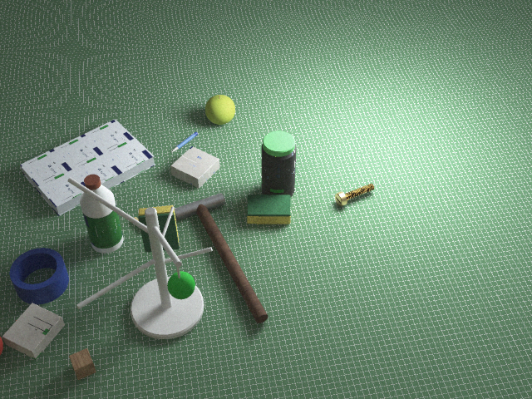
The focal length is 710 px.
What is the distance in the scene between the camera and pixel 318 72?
1870mm

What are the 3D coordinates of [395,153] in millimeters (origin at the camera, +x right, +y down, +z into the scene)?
(302, -108, 1653)

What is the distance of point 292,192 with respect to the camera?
154.1cm

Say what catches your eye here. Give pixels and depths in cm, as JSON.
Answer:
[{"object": "ball", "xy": [181, 285], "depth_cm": 107.0}, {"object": "bolt", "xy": [353, 194], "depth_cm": 153.5}]

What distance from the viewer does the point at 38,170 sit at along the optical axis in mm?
1574

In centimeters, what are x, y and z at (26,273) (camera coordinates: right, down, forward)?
(-47.5, 14.7, 140.0)

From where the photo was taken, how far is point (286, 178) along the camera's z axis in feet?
4.897

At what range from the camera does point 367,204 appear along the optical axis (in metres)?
1.542

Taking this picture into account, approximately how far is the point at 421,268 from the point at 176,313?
49.3cm

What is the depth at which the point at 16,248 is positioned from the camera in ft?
4.776

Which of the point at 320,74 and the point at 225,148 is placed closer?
the point at 225,148

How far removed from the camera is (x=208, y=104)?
66.54 inches

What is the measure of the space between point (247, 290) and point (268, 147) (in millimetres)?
299

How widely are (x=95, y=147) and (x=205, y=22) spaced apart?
23.81 inches

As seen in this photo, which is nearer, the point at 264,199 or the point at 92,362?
the point at 92,362

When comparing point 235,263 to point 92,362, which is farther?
point 235,263

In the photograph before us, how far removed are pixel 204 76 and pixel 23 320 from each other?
32.61 inches

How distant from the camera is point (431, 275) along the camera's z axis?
1407 mm
